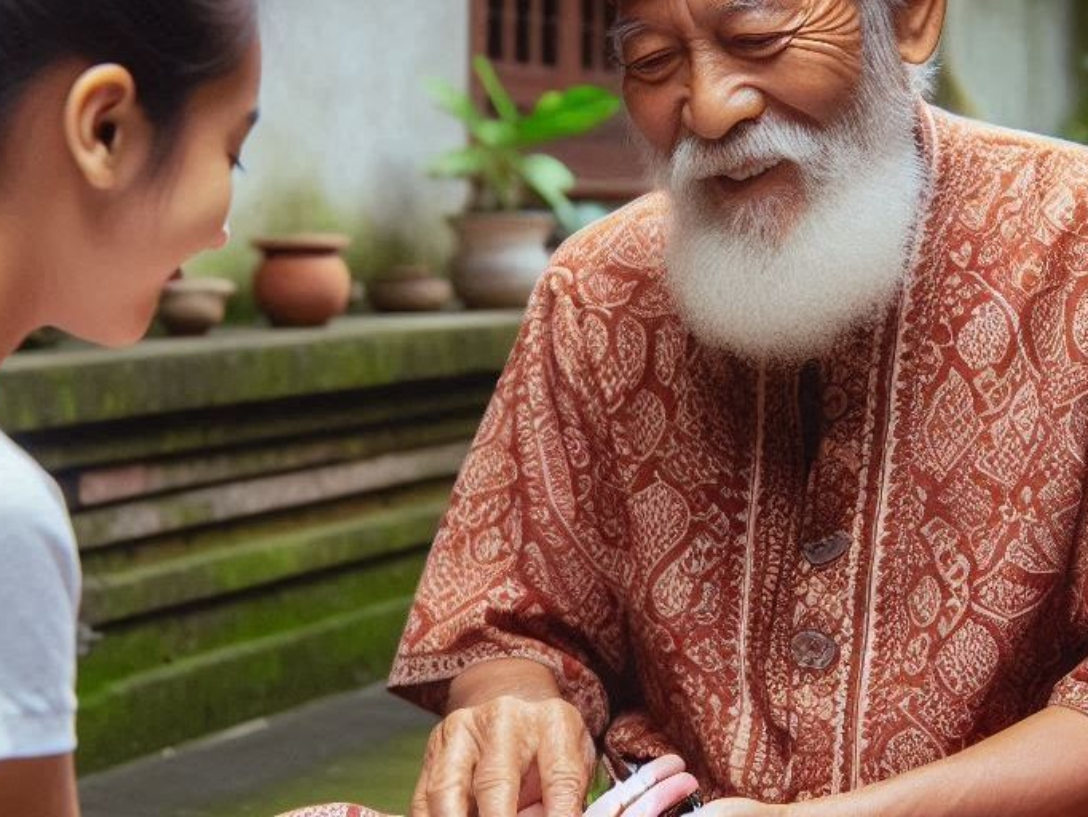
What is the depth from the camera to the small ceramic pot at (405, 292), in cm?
606.6
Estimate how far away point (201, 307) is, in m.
5.215
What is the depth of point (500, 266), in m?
6.234
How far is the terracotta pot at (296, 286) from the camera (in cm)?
551.6
